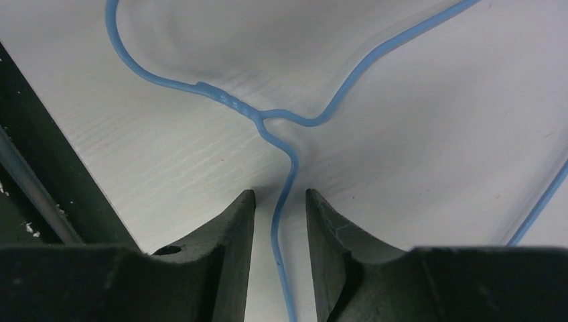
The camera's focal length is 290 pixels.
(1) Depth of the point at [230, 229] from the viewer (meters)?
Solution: approx. 0.092m
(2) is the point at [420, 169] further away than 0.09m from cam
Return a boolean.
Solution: true
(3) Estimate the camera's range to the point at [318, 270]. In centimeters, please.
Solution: approx. 10.1cm
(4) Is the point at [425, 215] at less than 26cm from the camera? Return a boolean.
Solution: true
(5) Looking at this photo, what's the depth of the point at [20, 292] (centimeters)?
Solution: approx. 3.1cm
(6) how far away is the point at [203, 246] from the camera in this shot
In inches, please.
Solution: approx. 3.0in
